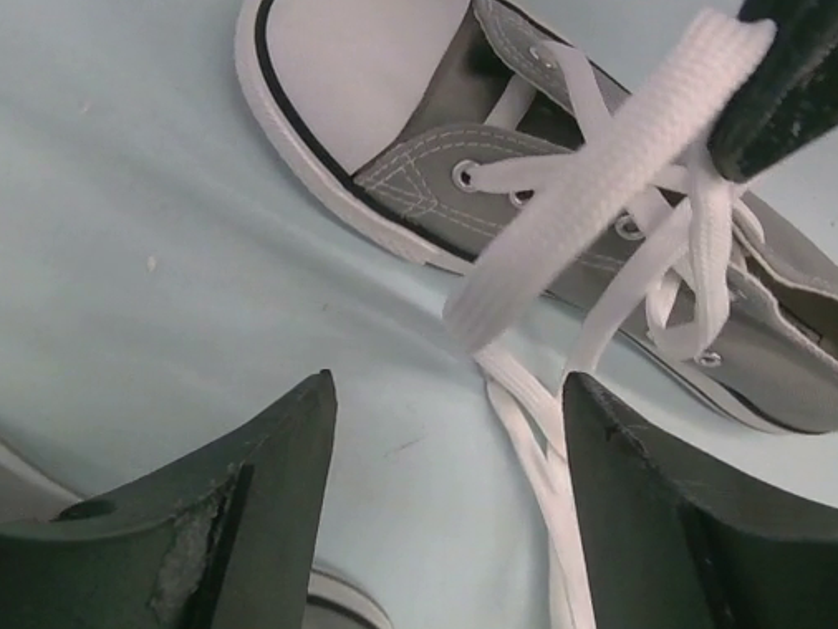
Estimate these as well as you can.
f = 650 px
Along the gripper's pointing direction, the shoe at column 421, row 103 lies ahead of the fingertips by 0.080m.
